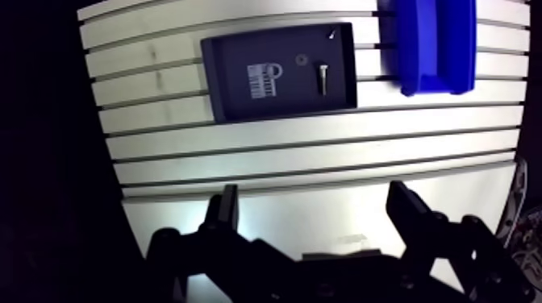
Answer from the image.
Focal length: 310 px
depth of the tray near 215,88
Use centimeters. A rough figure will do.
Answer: 43 cm
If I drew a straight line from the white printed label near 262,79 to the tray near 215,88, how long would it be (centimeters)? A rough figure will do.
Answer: 7 cm
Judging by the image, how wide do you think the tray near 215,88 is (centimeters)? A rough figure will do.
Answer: 13 cm
